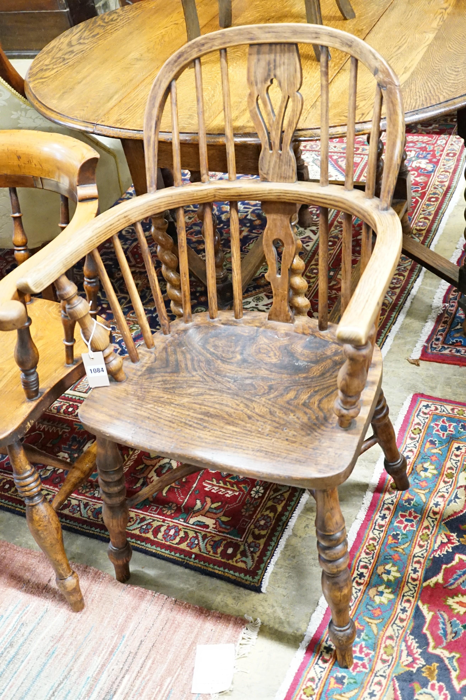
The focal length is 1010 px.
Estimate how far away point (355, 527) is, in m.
2.103
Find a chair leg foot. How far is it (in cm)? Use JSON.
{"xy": [335, 572], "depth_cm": 172.5}
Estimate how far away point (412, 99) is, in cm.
200.6
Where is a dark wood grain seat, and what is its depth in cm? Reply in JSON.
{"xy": [238, 400], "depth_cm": 179.3}
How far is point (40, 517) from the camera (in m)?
1.881
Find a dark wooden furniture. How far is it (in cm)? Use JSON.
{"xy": [252, 357], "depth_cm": 189.5}
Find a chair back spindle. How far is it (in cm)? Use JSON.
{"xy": [276, 153], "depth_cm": 187.4}
